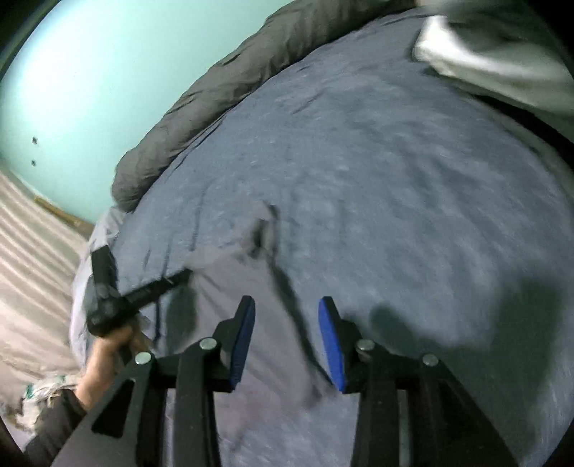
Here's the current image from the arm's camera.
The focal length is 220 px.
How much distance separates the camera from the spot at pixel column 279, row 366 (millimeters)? about 174mm
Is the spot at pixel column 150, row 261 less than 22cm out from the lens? no
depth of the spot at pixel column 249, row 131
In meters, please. about 0.476m
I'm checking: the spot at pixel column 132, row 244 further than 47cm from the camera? yes
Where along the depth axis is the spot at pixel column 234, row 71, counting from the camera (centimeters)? about 60.6cm
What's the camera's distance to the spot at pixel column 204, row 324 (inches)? about 10.4in
